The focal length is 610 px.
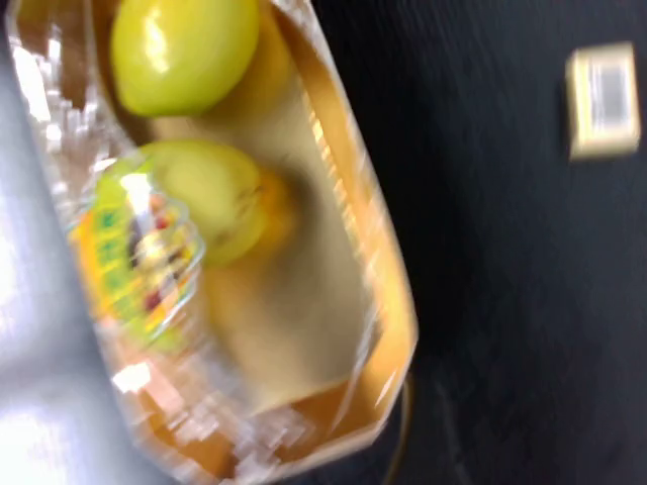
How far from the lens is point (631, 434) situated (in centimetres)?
25.7

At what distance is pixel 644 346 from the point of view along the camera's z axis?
25.6cm

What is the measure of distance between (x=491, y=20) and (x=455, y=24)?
0.048ft

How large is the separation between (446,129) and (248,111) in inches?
3.31

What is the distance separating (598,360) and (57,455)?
0.235 m

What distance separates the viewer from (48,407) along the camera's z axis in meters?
0.270

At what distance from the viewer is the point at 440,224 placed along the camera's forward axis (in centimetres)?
25.8

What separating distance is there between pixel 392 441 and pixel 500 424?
46mm

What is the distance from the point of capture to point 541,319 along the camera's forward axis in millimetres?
257

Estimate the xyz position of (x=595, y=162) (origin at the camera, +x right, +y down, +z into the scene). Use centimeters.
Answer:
(11.3, -3.9, 25.5)

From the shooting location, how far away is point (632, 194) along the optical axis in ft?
0.835

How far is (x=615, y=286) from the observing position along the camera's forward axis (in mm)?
255

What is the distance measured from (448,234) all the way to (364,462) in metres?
0.104

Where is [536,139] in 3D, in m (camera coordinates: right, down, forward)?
(0.089, -0.048, 0.255)

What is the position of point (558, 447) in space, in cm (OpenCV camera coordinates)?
(9.9, 8.0, 25.8)

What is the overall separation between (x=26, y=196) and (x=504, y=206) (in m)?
0.206

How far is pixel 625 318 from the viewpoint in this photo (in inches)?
10.06

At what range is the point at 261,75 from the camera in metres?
0.261
